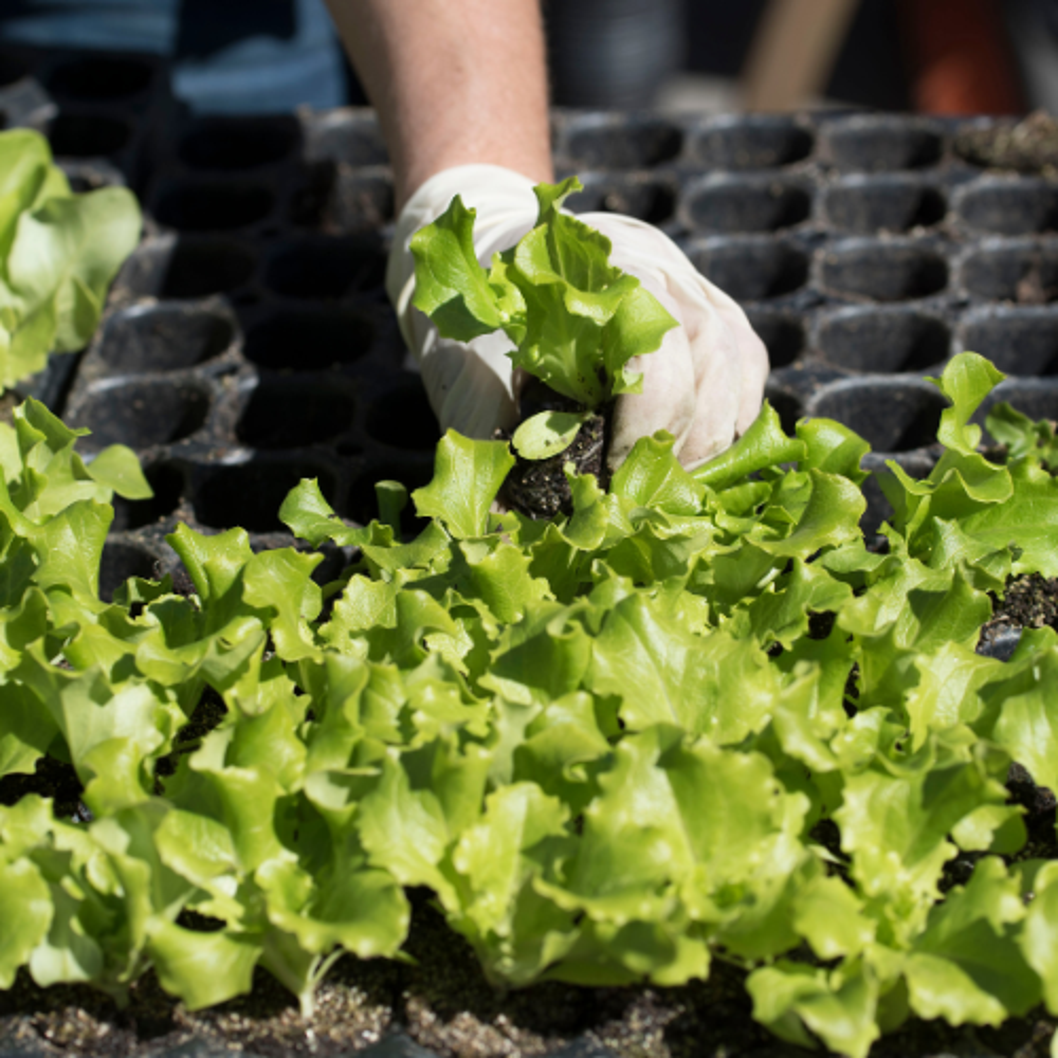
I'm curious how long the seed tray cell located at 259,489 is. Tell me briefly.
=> About 5.4 centimeters.
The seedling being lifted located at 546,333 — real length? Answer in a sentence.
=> I'd guess 8.5 centimeters.
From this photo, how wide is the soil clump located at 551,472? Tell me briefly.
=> Close to 3.5 centimeters.
